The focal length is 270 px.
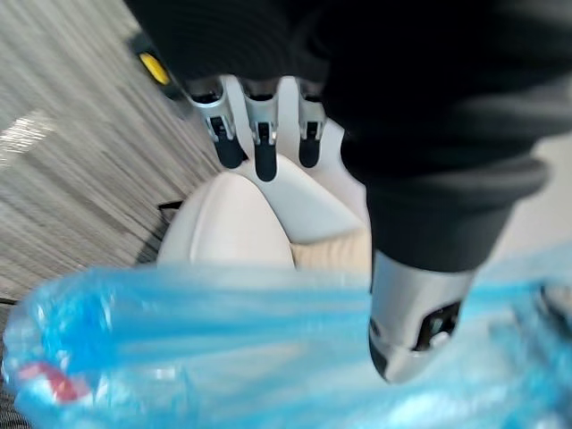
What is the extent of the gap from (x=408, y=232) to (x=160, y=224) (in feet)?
3.64

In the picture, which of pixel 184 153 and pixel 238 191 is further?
pixel 184 153

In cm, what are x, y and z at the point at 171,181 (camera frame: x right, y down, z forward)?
(-53.3, -17.6, 116.1)

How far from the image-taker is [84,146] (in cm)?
82.9

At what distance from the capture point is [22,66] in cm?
72.3

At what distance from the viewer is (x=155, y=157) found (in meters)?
1.11

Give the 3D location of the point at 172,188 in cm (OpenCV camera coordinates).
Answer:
(-52.5, -14.9, 116.1)

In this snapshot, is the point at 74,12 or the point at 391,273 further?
the point at 74,12

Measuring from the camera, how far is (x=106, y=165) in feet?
2.90

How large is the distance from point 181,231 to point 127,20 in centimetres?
116.5

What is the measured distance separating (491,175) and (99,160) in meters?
1.07

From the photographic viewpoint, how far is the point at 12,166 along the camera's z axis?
637 mm

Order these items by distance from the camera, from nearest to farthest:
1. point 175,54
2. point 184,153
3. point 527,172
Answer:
1. point 527,172
2. point 175,54
3. point 184,153

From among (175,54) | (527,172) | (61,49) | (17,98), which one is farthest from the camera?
(61,49)

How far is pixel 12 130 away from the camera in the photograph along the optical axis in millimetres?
656

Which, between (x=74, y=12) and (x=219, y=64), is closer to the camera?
(x=219, y=64)

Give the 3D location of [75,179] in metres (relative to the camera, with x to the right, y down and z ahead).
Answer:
(-0.629, -0.125, 0.774)

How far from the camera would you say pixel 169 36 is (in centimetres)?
6.0

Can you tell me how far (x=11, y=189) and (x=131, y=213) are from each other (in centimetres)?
31.9

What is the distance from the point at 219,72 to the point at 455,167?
0.06m

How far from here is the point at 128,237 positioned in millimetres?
877

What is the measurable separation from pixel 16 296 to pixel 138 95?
0.90 meters

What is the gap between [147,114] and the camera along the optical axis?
1152 millimetres
